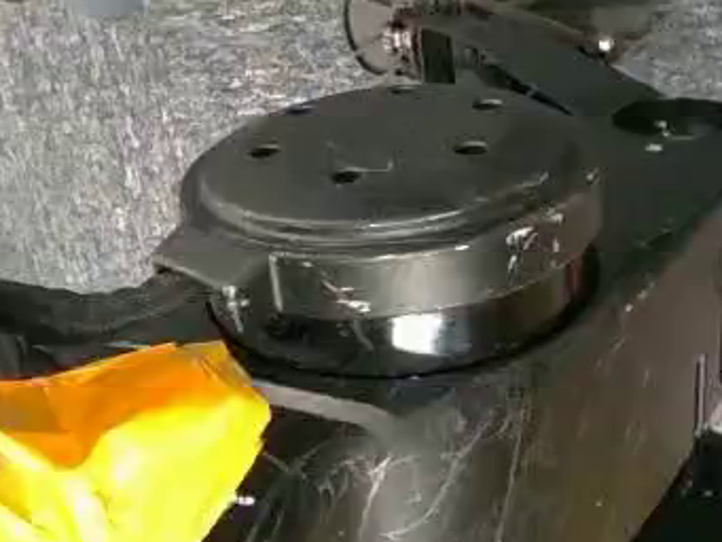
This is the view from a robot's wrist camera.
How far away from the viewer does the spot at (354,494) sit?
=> Roughly 20.8 centimetres.
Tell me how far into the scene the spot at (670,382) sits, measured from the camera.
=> I'd say 29.1 centimetres.
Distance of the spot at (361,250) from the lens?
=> The camera is 20.7 centimetres from the spot at (361,250).
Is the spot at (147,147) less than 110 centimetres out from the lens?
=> yep
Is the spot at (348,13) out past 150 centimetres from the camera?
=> nope
